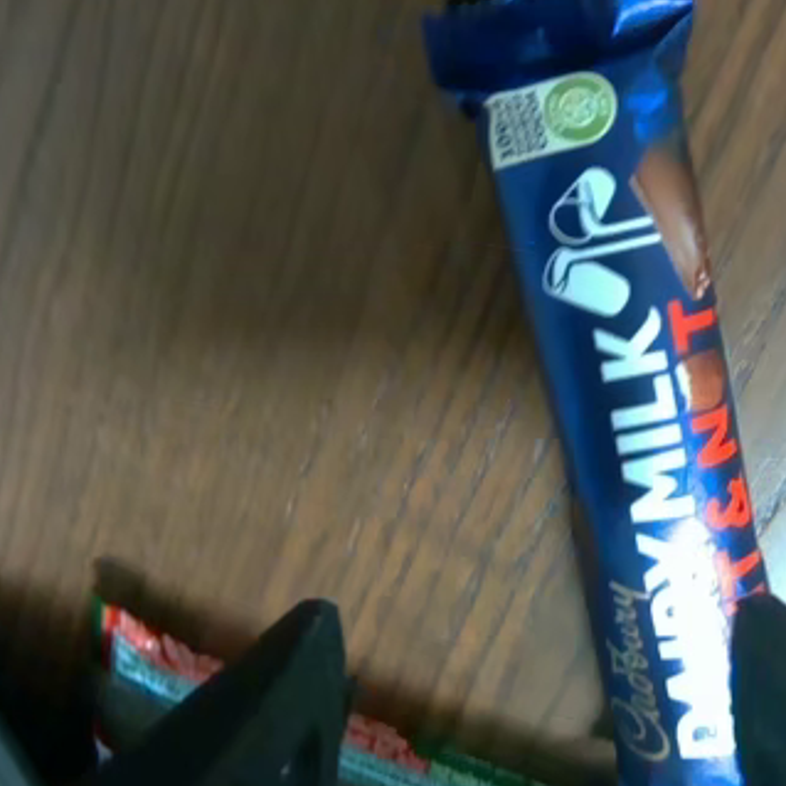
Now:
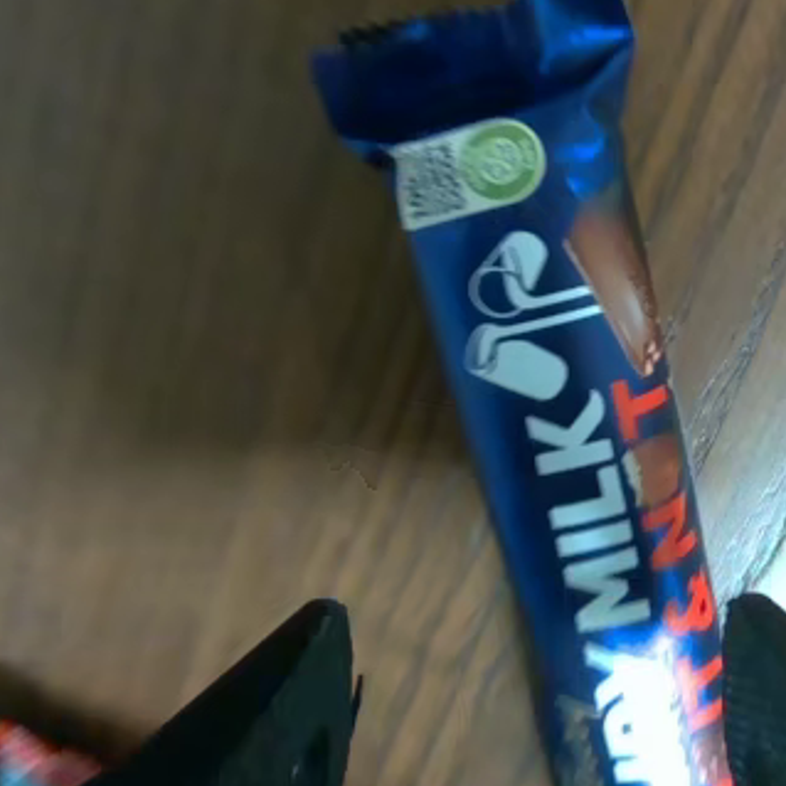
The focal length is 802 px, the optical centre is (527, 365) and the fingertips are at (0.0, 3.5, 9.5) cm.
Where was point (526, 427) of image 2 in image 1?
[592, 338]
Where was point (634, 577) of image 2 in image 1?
[682, 475]
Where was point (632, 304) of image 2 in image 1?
[686, 235]
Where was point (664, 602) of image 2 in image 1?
[707, 500]
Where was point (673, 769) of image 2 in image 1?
[712, 653]
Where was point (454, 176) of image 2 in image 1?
[539, 120]
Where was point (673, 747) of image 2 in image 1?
[713, 632]
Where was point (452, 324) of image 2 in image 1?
[531, 248]
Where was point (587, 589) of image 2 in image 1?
[641, 484]
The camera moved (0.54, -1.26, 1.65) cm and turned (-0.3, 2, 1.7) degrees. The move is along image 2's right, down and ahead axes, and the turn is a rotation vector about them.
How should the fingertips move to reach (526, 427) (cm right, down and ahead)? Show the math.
Same point in image 1: (592, 338)
Lens distortion: small
Corrected for the turn = (592, 338) rotated by (0.3, -2, -1.7) degrees = (563, 332)
Parallax in y = 332 - 427 = -95 px
Pixels from centre = 332 - 365 = -33 px
Depth = (focal length * move down - pixels from centre * move ahead) / parallax = (802 * (-1.26) - (-33) * 1.65) / (-95) = (-1010.52 - (-54.45)) / (-95) = -956.07 / (-95) = 10.1 cm
Right of the camera = (x - centre x) * depth / focal length = (526 - 527) * 10.1 / 802 = 0.0 cm
Down from the camera = (y - centre y) * depth / focal length = (427 - 365) * 10.1 / 802 = 0.8 cm
Offset = (right, down, depth) - fingertips = (0.0, 0.8, 10.1) - (0.0, 3.5, 9.5) = (0.0, -2.7, 0.6) cm
Would the fingertips close on that exact spot? no
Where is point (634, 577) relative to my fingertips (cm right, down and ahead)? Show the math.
Same point in image 1: (682, 475)
Lens distortion: small
Corrected for the turn = (682, 475) rotated by (0.3, -2, -1.7) degrees = (656, 466)
Parallax in y = 466 - 577 = -111 px
Pixels from centre = 466 - 365 = 101 px
Depth = (focal length * move down - pixels from centre * move ahead) / parallax = (802 * (-1.26) - 101 * 1.65) / (-111) = (-1010.52 - 166.65) / (-111) = -1177.17 / (-111) = 10.6 cm
Right of the camera = (x - centre x) * depth / focal length = (634 - 527) * 10.6 / 802 = 1.4 cm
Down from the camera = (y - centre y) * depth / focal length = (577 - 365) * 10.6 / 802 = 2.8 cm
Offset = (right, down, depth) - fingertips = (1.4, 2.8, 10.6) - (0.0, 3.5, 9.5) = (1.4, -0.7, 1.1) cm
Would the fingertips close on that exact spot? maybe
